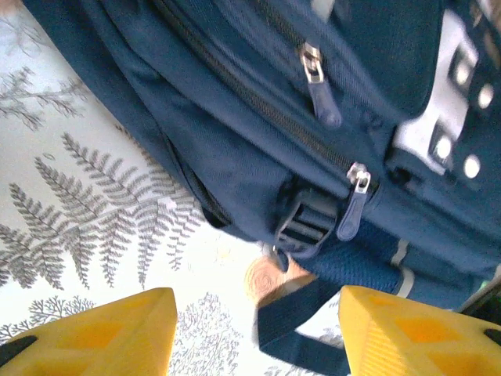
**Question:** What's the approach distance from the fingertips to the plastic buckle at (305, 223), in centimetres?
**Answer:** Approx. 7.6 cm.

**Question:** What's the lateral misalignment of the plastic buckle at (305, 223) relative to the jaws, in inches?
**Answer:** 1.1 in right, roughly.

